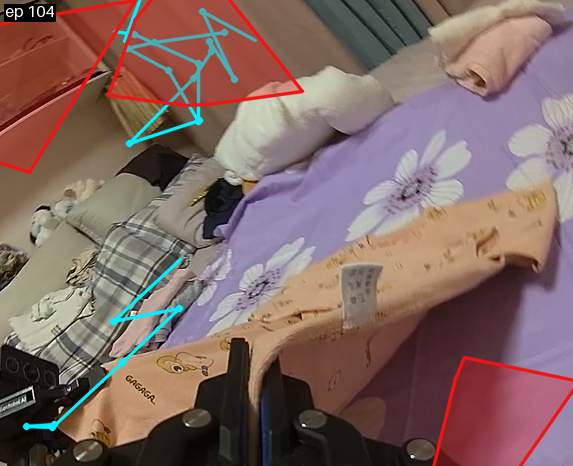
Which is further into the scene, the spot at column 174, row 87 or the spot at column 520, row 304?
the spot at column 174, row 87
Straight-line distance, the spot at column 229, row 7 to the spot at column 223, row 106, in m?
0.55 m
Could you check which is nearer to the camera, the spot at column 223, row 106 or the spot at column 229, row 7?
the spot at column 229, row 7
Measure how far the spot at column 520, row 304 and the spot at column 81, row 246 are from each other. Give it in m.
1.57 m
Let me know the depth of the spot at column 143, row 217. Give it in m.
1.39 m
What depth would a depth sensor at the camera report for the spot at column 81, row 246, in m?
1.37 m
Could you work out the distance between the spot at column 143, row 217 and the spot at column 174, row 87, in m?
0.85 m
